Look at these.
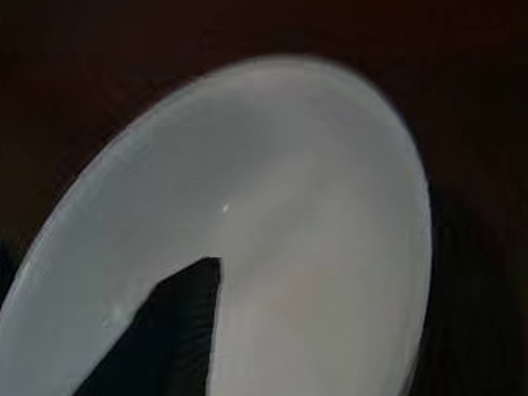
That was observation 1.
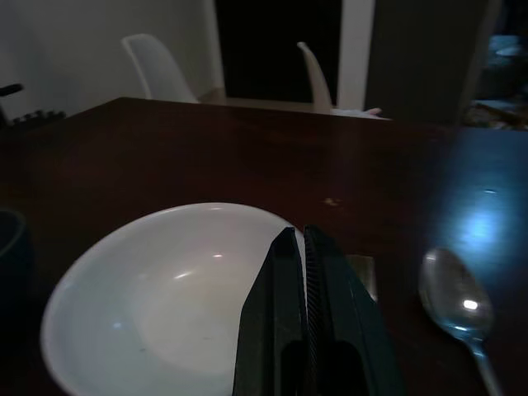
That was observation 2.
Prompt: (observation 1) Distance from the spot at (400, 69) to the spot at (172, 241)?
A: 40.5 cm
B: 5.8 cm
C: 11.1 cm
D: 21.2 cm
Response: C: 11.1 cm

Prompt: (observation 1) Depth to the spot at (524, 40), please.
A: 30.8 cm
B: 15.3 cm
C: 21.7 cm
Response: C: 21.7 cm

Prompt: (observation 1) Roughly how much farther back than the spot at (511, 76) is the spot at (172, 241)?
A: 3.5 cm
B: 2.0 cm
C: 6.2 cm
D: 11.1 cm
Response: A: 3.5 cm

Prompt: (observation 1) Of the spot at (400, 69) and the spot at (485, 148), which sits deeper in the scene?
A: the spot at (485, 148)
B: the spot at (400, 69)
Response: B: the spot at (400, 69)

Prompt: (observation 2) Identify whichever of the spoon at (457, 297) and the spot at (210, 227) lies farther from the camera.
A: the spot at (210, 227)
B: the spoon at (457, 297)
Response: A: the spot at (210, 227)

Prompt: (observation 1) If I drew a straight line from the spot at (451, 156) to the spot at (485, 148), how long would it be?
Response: 1.2 cm

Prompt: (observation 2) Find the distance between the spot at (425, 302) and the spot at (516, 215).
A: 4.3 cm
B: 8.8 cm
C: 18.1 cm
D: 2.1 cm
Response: C: 18.1 cm

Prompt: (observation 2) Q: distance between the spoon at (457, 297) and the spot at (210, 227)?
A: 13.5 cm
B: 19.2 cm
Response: B: 19.2 cm

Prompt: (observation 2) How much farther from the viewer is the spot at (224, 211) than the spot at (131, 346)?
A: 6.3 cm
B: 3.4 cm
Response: A: 6.3 cm

